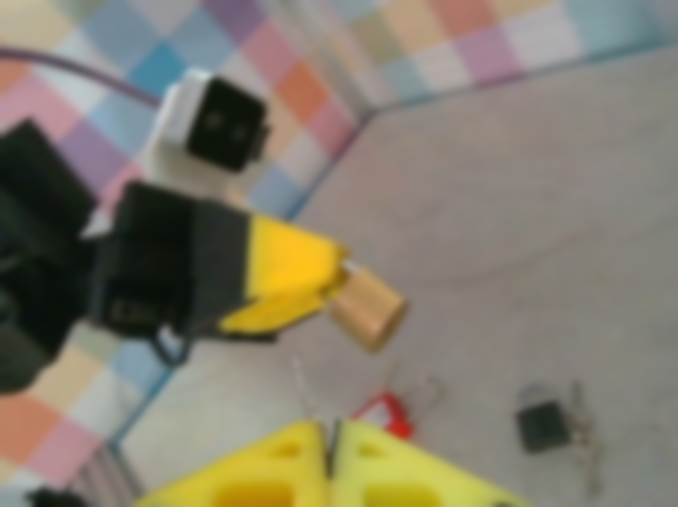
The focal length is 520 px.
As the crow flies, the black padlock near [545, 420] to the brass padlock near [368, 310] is 228 millimeters.
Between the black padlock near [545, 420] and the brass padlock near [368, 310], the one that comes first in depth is the brass padlock.
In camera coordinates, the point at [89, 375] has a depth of 756 millimeters.
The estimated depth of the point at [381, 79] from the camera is 921 millimeters.
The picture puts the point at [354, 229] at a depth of 726 millimeters.
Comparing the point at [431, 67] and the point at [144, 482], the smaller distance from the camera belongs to the point at [144, 482].
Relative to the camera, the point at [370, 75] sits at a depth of 929 millimeters.
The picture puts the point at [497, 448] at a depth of 379 millimeters.
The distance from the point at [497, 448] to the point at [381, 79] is 705 millimeters.
